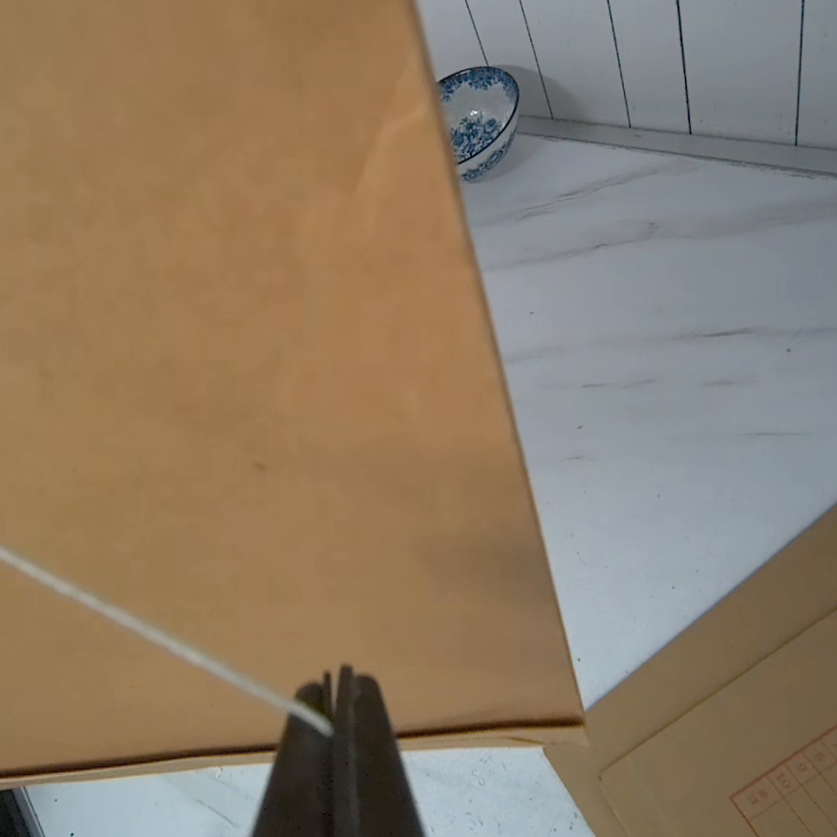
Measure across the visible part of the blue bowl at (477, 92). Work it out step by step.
Actual size ~ 10.2 cm
Edge pixels: (473, 67), (495, 167)
Size in pixels = sqrt((495 - 473)**2 + (167 - 67)**2) = 102 px
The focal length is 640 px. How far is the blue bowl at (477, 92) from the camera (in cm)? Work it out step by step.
Depth = focal length * actual size / size in pixels = 640 * 10.2 / 102 = 64.0 cm
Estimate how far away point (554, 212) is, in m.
0.55
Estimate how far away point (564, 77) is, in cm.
57.5
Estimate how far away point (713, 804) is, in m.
0.32
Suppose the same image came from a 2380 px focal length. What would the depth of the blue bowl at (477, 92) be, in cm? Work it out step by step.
Depth = focal length * actual size / size in pixels = 2380 * 10.2 / 102 = 238.0 cm
